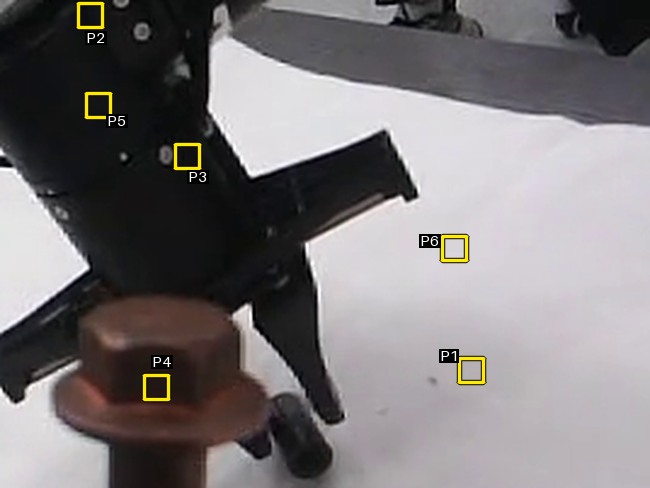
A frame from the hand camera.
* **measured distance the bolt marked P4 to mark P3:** 26.6 cm
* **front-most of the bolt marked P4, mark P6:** the bolt marked P4
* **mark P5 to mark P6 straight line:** 23.5 cm
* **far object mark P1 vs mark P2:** mark P1
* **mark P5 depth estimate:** 34.7 cm
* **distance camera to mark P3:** 36.7 cm
